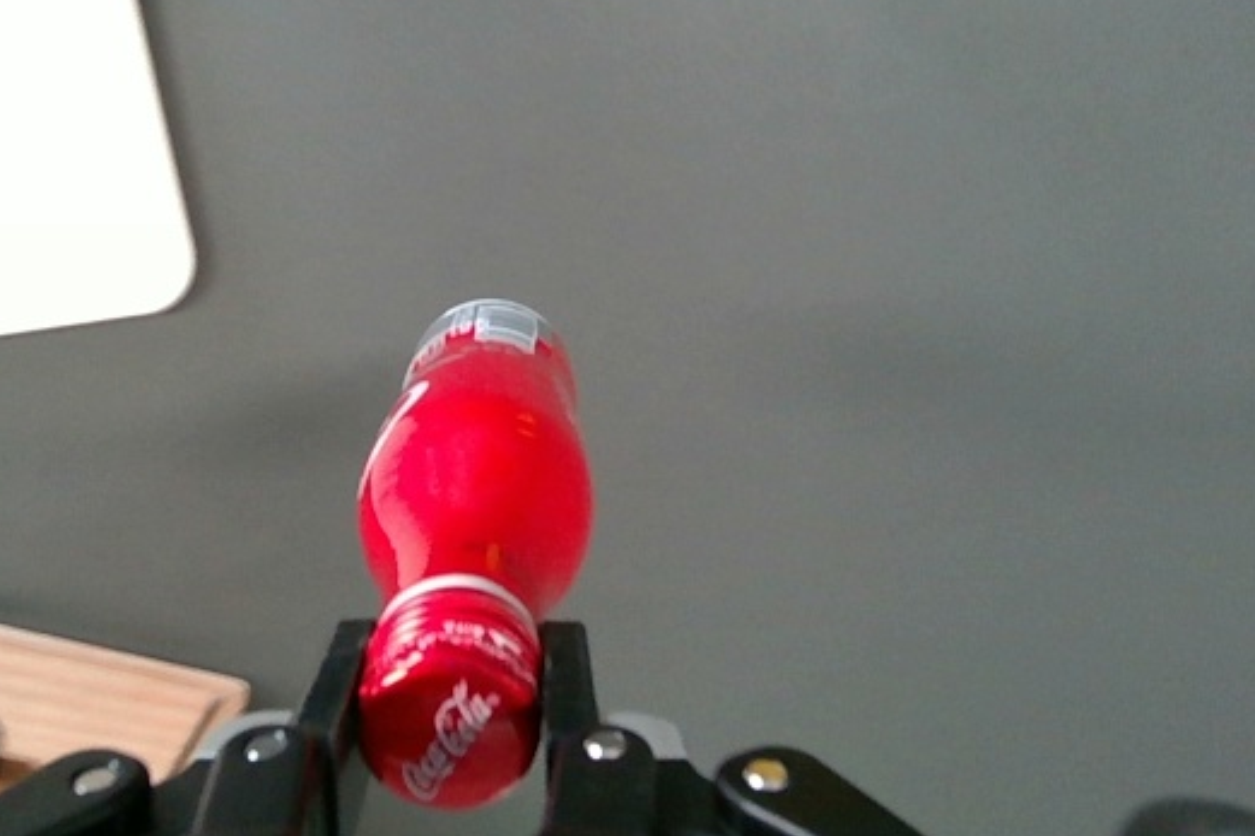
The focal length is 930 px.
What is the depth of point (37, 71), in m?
0.494
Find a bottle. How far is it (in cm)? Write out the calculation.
Position in the image: (475, 480)
Edges: (364, 554), (584, 554)
Apparent span = 584 - 364 = 220 px
Physical span ~ 4.2 cm
Distance = focal length * physical span / apparent span = 930 * 4.2 / 220 = 17.8 cm
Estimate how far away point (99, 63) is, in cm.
49.3
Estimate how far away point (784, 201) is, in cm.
51.0
